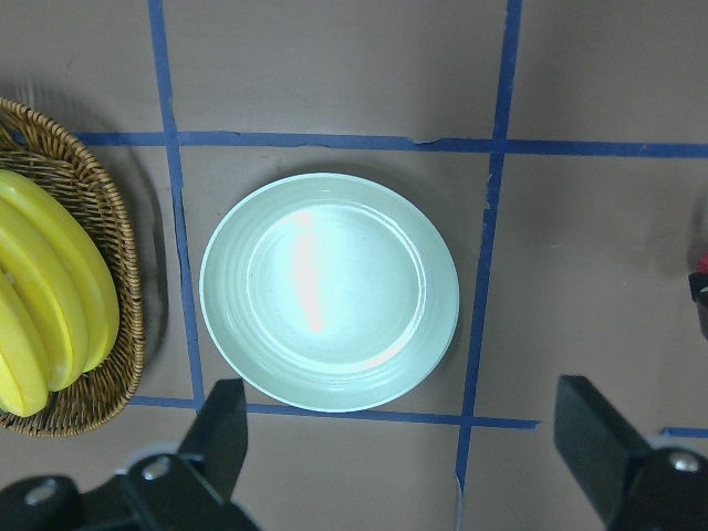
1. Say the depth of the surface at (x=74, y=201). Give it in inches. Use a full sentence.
Measured from the camera, the surface at (x=74, y=201) is 15.6 in away.
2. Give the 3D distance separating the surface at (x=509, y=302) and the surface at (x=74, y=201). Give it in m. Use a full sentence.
distance from the surface at (x=509, y=302) to the surface at (x=74, y=201) is roughly 0.346 m
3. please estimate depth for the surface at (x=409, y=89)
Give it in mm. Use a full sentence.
The estimated depth of the surface at (x=409, y=89) from the camera is 357 mm.
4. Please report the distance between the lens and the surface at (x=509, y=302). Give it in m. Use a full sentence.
Along the camera's viewing axis, the surface at (x=509, y=302) is 0.408 m out.
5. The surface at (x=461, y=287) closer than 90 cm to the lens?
Yep
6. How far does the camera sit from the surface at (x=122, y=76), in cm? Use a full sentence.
In this image, the depth of the surface at (x=122, y=76) is roughly 36.8 cm.
